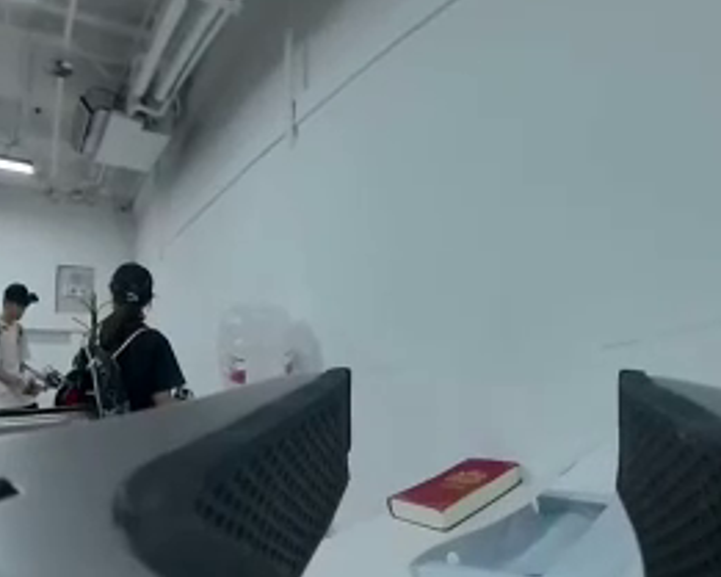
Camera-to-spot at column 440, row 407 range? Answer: 1.18 m
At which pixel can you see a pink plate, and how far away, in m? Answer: I don't see any pink plate in this image.
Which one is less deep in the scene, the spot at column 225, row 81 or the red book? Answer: the red book
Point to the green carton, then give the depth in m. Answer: I can't tell, because I don't see any green carton.
